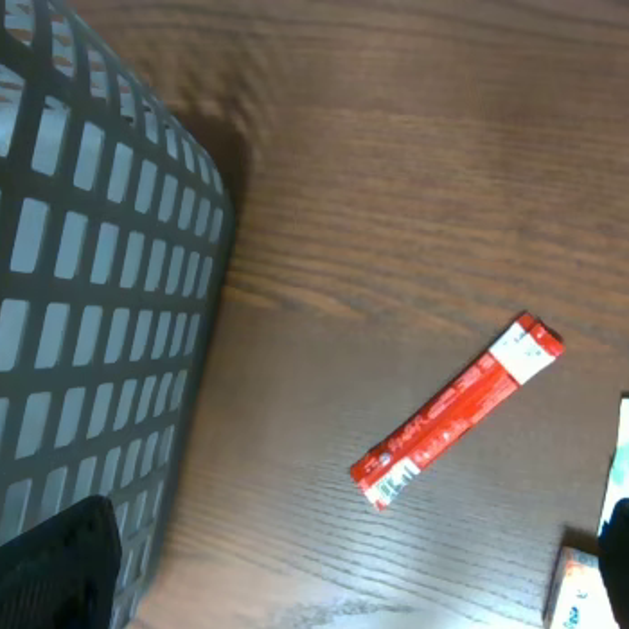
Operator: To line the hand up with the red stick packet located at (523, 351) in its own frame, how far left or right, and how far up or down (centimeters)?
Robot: right: 10.6 cm, down: 10.3 cm
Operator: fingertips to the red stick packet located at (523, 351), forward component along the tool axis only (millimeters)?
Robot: approximately 248 mm
